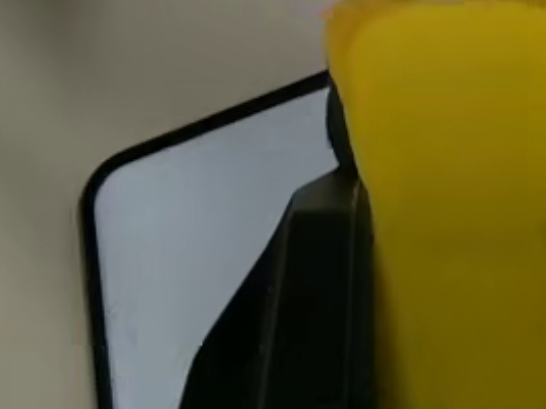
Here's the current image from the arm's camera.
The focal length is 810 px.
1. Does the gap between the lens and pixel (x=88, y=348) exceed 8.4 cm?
Yep
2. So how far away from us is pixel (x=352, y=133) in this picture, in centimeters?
Around 9.1 cm
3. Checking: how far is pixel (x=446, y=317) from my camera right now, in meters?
Around 0.085 m
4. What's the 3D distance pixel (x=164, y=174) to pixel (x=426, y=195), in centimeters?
Around 12.9 cm
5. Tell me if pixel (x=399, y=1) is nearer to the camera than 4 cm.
Nope
